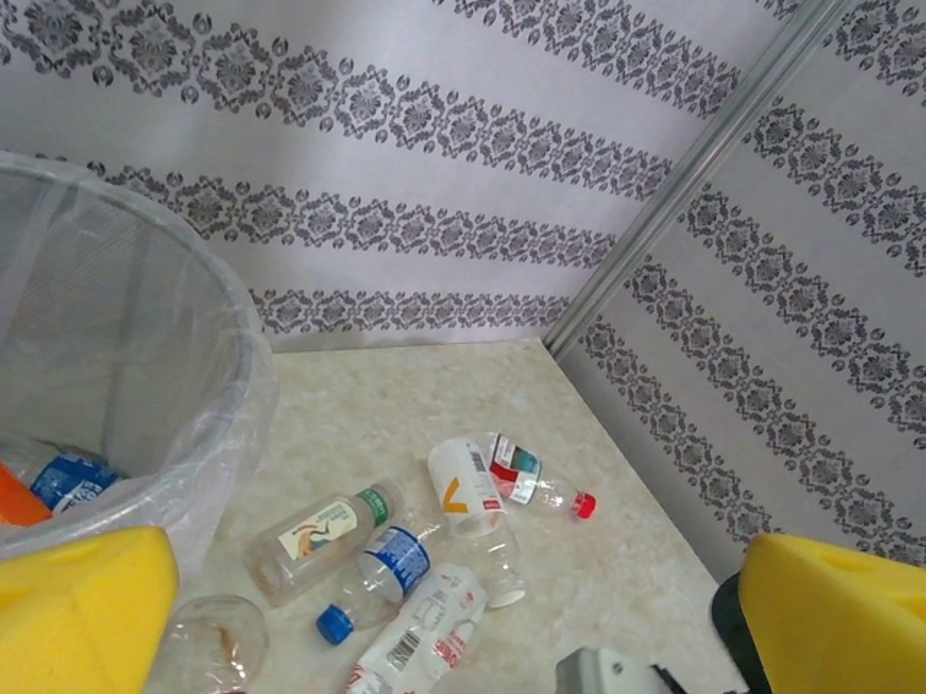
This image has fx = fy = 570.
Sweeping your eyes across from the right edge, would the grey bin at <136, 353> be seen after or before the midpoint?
after
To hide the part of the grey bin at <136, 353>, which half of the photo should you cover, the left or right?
left
